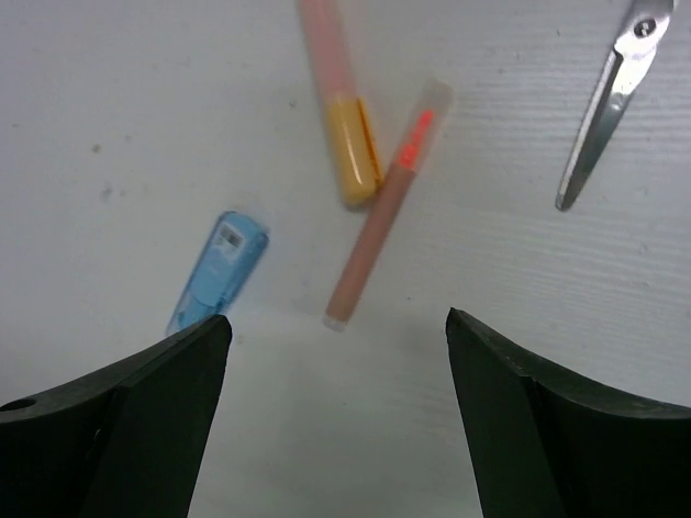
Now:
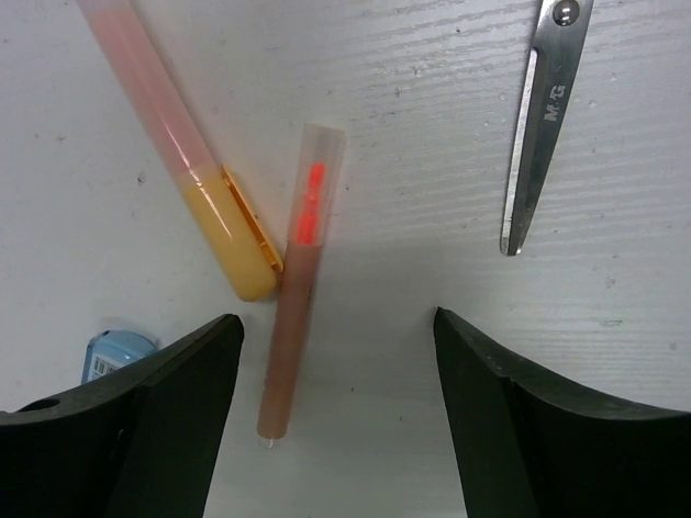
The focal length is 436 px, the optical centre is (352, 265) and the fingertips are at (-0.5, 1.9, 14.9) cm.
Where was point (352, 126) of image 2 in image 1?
[460, 90]
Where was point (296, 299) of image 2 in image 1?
[385, 211]
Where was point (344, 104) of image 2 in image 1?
[458, 73]
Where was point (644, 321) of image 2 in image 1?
[666, 286]
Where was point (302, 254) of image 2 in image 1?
[400, 175]
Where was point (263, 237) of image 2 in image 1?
[374, 156]
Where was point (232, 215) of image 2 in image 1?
[356, 135]
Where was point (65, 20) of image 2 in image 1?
out of view
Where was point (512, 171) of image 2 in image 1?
[578, 142]
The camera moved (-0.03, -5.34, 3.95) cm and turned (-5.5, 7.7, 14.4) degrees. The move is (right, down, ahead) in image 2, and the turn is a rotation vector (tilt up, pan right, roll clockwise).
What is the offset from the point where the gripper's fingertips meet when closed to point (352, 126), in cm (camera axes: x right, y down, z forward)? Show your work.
Match in image 1: (460, 90)
Lens distortion: small
Corrected for the turn = (460, 90) rotated by (5.5, -7.7, -14.4) degrees = (350, 28)
Shift in y = 28 - 126 = -98 px
Pixels from centre = 28 - 265 = -237 px
Depth = (focal length * move down - pixels from centre * move ahead) / shift = (436 * (-5.34) - (-237) * 3.95) / (-98) = (-2328.24 - (-936.15)) / (-98) = -1392.09 / (-98) = 14.2 cm
Right of the camera = (x - centre x) * depth / focal length = (352 - 352) * 14.2 / 436 = 0.0 cm
Down from the camera = (y - centre y) * depth / focal length = (126 - 265) * 14.2 / 436 = -4.5 cm
Offset = (right, down, depth) - fingertips = (0.0, -4.5, 14.2) - (-0.5, 1.9, 14.9) = (0.5, -6.4, -0.7) cm
Would closing now pinch that exact spot? no
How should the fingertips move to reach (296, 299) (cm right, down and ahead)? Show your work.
Match in image 1: (385, 211)
Lens distortion: small
Corrected for the turn = (385, 211) rotated by (5.5, -7.7, -14.4) degrees = (307, 169)
Shift in y = 169 - 299 = -130 px
Pixels from centre = 169 - 265 = -96 px
Depth = (focal length * move down - pixels from centre * move ahead) / shift = (436 * (-5.34) - (-96) * 3.95) / (-130) = (-2328.24 - (-379.2)) / (-130) = -1949.04 / (-130) = 15.0 cm
Right of the camera = (x - centre x) * depth / focal length = (296 - 352) * 15.0 / 436 = -1.9 cm
Down from the camera = (y - centre y) * depth / focal length = (299 - 265) * 15.0 / 436 = 1.2 cm
Offset = (right, down, depth) - fingertips = (-1.9, 1.2, 15.0) - (-0.5, 1.9, 14.9) = (-1.4, -0.7, 0.1) cm
Would closing now pinch that exact spot? maybe
